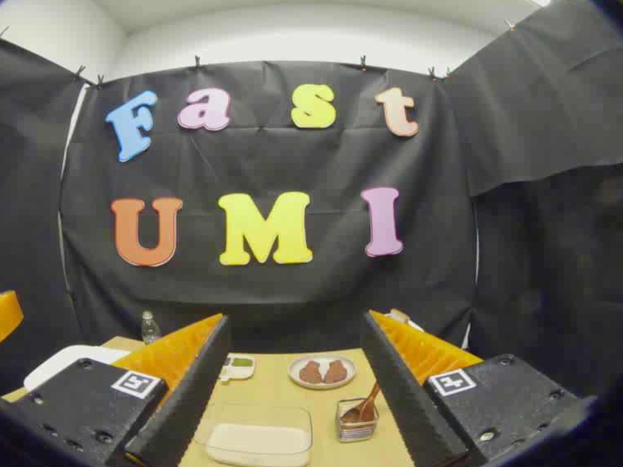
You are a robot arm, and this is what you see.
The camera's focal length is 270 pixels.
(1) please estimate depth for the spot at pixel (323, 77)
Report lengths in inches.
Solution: 42.1
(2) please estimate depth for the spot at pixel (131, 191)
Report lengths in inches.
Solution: 34.1
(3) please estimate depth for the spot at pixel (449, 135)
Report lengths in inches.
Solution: 44.5
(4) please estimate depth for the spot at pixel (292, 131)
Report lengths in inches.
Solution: 40.4
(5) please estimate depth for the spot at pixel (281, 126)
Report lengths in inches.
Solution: 40.1
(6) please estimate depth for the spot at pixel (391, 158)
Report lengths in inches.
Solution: 42.8
